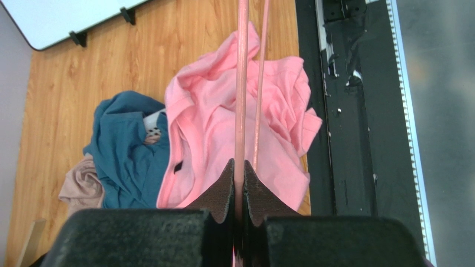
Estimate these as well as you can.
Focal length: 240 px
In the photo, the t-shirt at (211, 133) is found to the left of the gripper.
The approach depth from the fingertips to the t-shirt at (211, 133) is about 0.14 meters.
